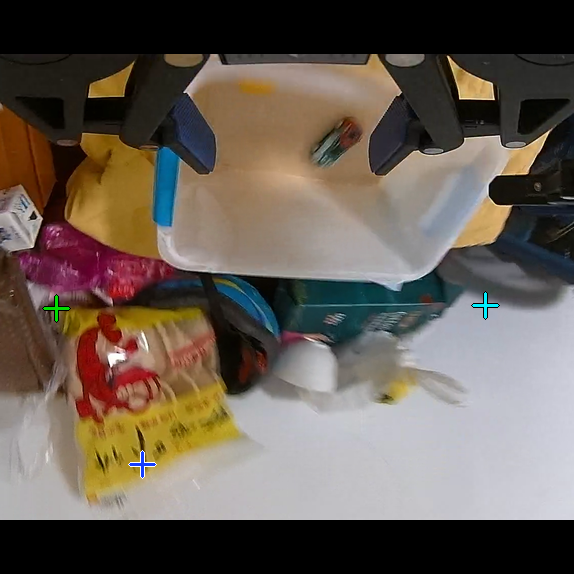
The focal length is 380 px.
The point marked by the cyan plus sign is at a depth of 90 cm.
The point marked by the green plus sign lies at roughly 40 cm from the camera.
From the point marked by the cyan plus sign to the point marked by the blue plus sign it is 87 cm.
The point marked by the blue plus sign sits 44 cm from the camera.
